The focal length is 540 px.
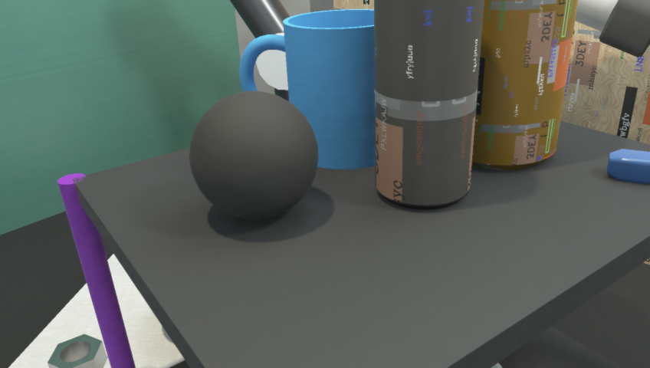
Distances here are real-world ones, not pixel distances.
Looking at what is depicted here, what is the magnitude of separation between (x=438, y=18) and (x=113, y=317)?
0.305 m

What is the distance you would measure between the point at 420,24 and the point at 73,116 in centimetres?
68.2

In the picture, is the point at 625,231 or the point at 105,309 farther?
the point at 105,309

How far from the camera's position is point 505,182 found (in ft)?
1.036

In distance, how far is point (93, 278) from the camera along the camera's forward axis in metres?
0.374

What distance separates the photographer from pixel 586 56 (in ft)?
2.398

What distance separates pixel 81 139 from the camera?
0.808 meters

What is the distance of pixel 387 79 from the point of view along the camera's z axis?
10.51 inches

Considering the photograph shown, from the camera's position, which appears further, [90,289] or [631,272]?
[631,272]

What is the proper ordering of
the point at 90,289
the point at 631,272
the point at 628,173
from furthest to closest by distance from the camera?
the point at 631,272, the point at 90,289, the point at 628,173

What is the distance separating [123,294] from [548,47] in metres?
0.469

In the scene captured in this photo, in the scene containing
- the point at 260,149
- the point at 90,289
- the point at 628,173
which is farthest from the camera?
the point at 90,289

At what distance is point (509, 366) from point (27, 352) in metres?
0.423

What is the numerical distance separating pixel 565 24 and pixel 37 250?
0.623m

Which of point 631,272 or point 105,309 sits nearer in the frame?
point 105,309

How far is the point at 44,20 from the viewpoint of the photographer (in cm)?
72.8

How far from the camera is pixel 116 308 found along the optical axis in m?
0.393

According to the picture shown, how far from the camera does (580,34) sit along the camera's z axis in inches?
28.63

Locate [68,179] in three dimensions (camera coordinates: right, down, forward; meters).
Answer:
(-0.166, -0.003, 0.349)

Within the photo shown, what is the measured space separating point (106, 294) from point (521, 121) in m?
0.300

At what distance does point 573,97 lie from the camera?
762 millimetres

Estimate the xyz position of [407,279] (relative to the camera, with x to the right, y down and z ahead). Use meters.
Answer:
(0.036, 0.042, 0.235)

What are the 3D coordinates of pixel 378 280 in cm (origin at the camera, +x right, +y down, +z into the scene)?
(2.3, 4.2, 23.6)
